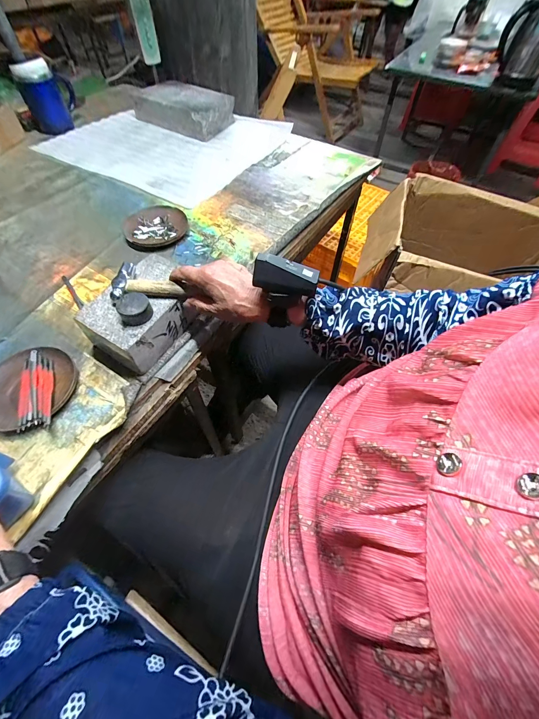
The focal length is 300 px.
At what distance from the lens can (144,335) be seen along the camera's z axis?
1.200 feet

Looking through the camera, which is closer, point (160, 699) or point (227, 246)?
point (160, 699)

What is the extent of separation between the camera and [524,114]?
1.530m

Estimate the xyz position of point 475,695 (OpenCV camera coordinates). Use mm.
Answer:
(75, 123, 105)

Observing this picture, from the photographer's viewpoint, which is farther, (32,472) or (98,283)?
(98,283)

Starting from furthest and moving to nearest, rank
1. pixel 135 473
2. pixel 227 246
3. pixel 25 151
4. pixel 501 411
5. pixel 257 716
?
1. pixel 25 151
2. pixel 227 246
3. pixel 135 473
4. pixel 257 716
5. pixel 501 411

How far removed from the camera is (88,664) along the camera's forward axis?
0.179 meters

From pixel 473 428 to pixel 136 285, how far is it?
15.12 inches

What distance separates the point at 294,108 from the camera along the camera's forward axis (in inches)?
83.74

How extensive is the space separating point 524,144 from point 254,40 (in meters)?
1.580

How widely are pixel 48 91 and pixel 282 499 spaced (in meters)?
1.036

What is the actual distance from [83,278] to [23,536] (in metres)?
0.373

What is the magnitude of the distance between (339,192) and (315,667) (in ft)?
2.381

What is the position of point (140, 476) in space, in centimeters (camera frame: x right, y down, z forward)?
(-16.8, 15.3, 38.6)

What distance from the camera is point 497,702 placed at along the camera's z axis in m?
0.101

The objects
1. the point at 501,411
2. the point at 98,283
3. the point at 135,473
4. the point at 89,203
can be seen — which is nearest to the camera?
the point at 501,411

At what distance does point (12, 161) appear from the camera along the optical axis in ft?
2.316

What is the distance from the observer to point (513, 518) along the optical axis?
0.420ft

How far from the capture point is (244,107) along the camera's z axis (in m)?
1.706

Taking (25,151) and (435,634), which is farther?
(25,151)

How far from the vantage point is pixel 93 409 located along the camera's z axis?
0.372 meters

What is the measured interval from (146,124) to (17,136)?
30.9 centimetres

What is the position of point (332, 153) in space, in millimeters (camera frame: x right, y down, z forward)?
(156, -512, 747)
